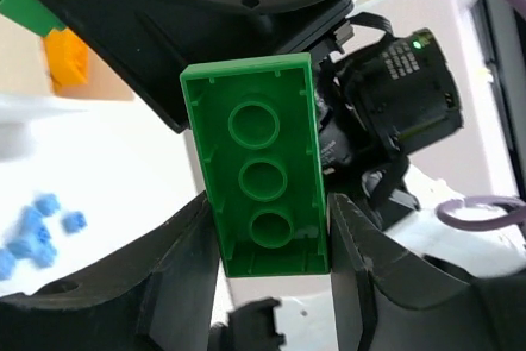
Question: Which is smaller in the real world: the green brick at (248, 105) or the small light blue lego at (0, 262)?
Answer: the small light blue lego

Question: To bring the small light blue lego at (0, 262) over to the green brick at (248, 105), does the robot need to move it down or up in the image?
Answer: up

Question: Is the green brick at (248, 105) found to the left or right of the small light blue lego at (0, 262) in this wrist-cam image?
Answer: right

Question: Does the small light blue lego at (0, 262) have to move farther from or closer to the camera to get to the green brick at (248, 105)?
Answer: closer

